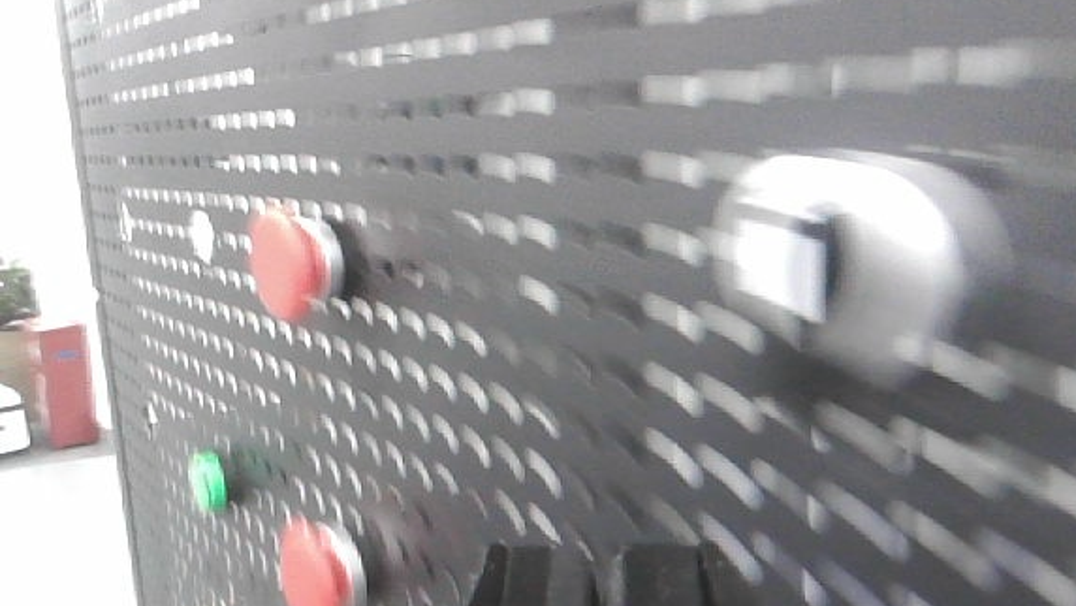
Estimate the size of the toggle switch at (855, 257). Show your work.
Real span ≈ 4.0 cm
Edges: (808, 352), (905, 158)
Span in pixels = √((905 - 808)² + (352 - 158)²) = 217 px
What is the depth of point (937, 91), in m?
0.146
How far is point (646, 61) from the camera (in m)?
0.193
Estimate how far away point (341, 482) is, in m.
0.345
